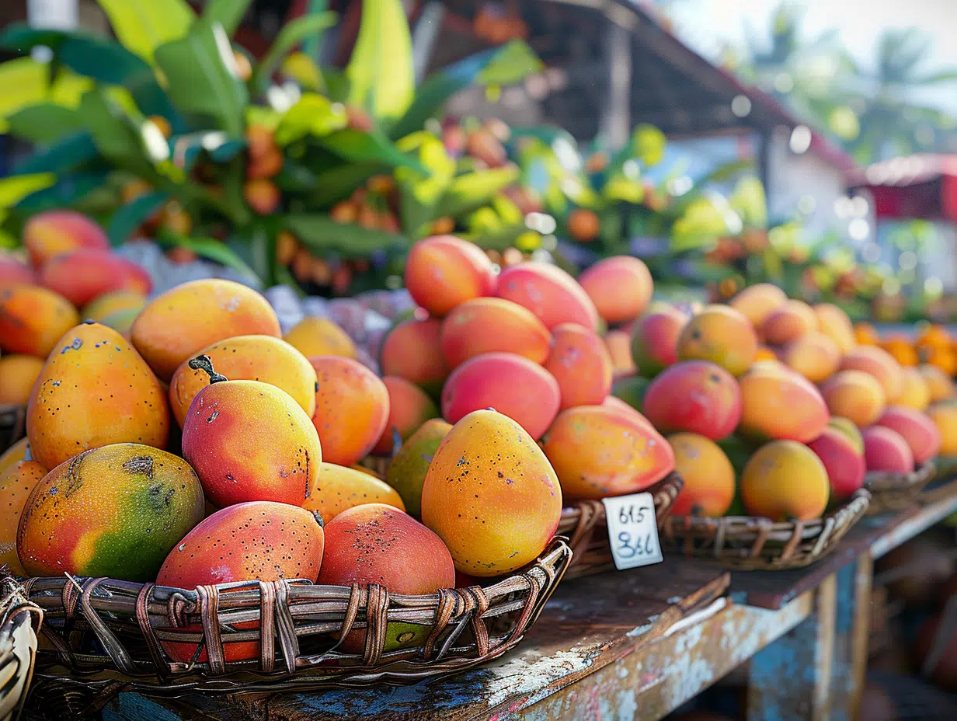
Compute the norm of the vector from the mango seen at x=110, y=514 to the wicker basket seen at x=283, y=633. No need to be exact. Tell me briefly.

14 cm or so.

Would a ruler show the price tag as wider than 2.2 cm? Write 1 for yes and 0 for no.

1

Estimate depth: the mango seen at x=110, y=514. No need to be exact. Tell me briefly.

About 72 cm.

What is the true length of the mango seen at x=110, y=514, not its size in pixels? No need to be exact. Tell me briefly.

12 cm, roughly.

Quick check: width of the mango seen at x=110, y=514? No need to be exact. Tell me briefly.

About 9 cm.

What is the longest measurement of the price tag? No need to be exact. Tell me briefly.

Estimated 6 cm.

